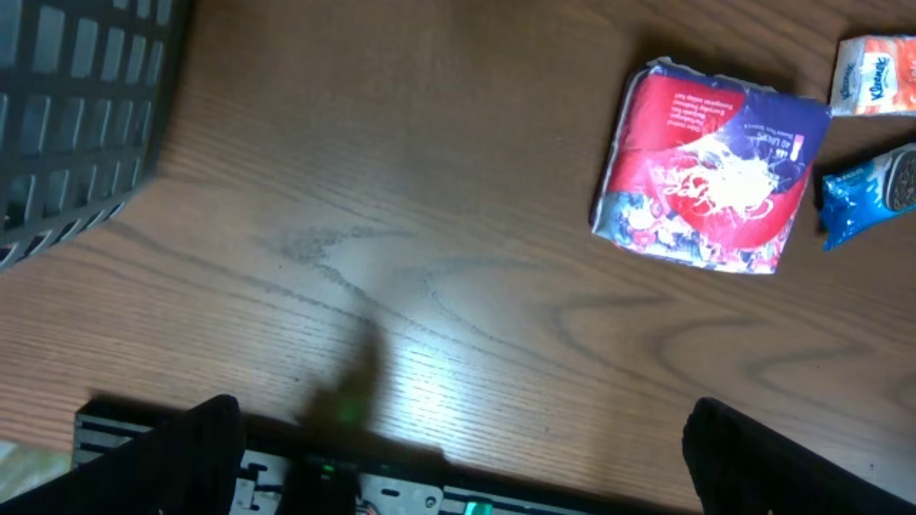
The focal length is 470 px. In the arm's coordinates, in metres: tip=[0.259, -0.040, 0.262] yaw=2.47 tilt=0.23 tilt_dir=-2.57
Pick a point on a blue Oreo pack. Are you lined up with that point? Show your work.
Blue Oreo pack: pixel (869, 193)
Spot straight below the gripper: (432, 219)
Offset right in the picture ≈ 0.329 m
Offset up in the picture ≈ 0.025 m
Picture right, in the arm's axes = (cos(yaw), sin(yaw)) = (cos(2.47), sin(2.47)) = (-0.783, 0.622)
Picture up, in the arm's axes = (-sin(yaw), cos(yaw)) = (-0.622, -0.783)
Move = offset right × picture right + offset up × picture up = 0.329 × (-0.783, 0.622) + 0.025 × (-0.622, -0.783) = (-0.273, 0.185) m
New position = tip + move = (0.259, -0.040) + (-0.273, 0.185) = (-0.014, 0.145) m
Length of the move = √((-0.273)² + 0.185²) = 0.330 m
Lined up (within 0.02 m)? 0.330 ≥ 0.02, so no
